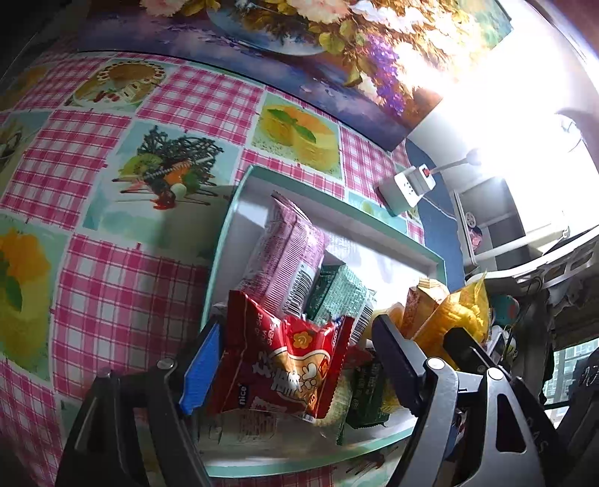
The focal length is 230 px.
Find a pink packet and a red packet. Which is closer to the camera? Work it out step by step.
Pink packet: at (285, 259), depth ≈ 15.0 cm
Red packet: at (281, 366), depth ≈ 9.4 cm
Depths: 9.4 < 15.0
Closer: red packet
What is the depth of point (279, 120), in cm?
24.4
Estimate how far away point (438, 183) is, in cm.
45.3
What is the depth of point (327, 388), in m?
0.11
